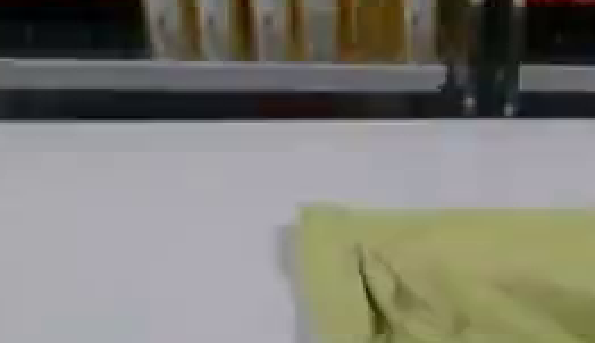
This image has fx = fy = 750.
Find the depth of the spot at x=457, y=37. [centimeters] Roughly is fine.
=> About 108 centimeters
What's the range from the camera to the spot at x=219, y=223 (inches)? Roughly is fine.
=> About 18 inches
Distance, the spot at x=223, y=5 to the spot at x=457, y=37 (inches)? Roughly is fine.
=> About 13 inches
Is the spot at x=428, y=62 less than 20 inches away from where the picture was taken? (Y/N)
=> N
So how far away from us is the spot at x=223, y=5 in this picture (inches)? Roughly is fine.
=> About 45 inches
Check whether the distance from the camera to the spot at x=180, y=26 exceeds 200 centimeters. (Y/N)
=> N
